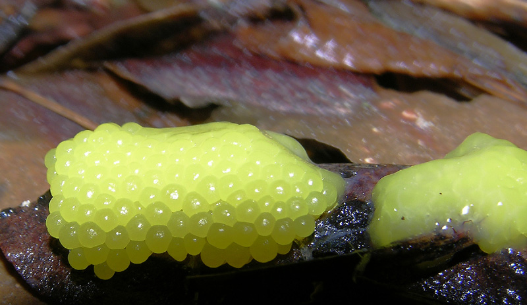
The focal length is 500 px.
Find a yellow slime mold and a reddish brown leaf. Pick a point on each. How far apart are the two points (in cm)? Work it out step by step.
Yellow slime mold: pixel (182, 193), depth ~ 3.4 cm
Reddish brown leaf: pixel (244, 80), depth ~ 5.3 cm
Difference in the image plane ~ 1.1 cm
Depth difference = 5.3 - 3.4 = 1.9 cm
Total distance = sqrt(difference in the image plane**2 + depth difference**2) = sqrt(1.1**2 + 1.9**2) = 2.2 cm
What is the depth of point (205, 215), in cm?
3.4
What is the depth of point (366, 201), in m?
0.036
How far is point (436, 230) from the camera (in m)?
0.033
